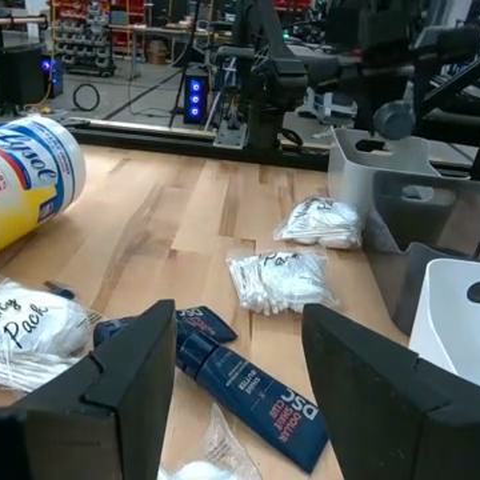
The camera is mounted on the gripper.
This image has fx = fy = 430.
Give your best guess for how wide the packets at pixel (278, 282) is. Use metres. Roughly 0.078 metres.
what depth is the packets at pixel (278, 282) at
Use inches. Roughly 14.6 inches.
